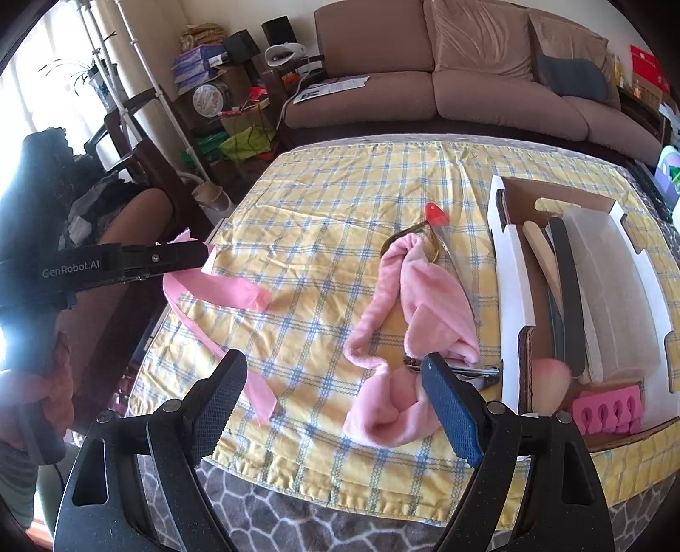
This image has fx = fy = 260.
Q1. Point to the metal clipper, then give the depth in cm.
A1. (467, 371), 17 centimeters

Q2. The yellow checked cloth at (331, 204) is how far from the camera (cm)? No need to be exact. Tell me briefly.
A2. Somewhere near 35 centimeters.

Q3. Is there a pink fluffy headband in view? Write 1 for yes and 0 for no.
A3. 1

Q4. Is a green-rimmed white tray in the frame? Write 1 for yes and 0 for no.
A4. 0

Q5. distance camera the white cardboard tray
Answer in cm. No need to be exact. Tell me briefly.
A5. About 16 centimeters from the camera.

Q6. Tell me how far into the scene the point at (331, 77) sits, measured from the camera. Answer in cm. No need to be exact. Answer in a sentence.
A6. The depth is 114 centimeters.

